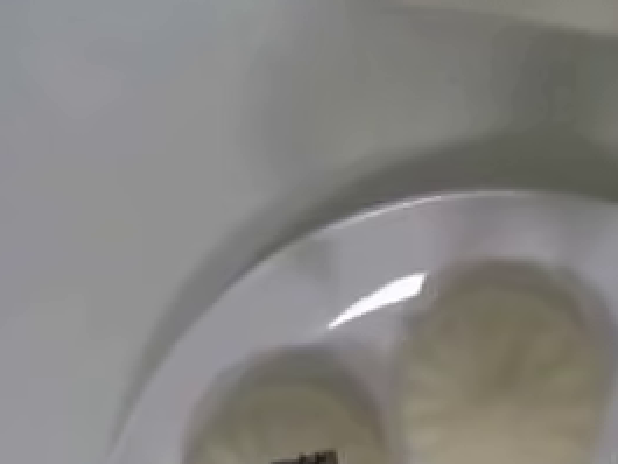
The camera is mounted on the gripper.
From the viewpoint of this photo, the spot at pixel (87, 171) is 33.8 centimeters away.
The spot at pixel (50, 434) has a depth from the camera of 33.1 centimeters.
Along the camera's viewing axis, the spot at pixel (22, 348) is 33.6 centimeters out.
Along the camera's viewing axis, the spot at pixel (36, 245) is 33.9 centimeters out.
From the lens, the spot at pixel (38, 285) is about 33.7 centimeters away.
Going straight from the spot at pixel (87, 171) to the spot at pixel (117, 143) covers 1.7 centimeters.
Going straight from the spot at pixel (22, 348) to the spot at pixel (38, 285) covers 2.7 centimeters.
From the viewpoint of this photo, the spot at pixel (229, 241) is 32.3 centimeters away.
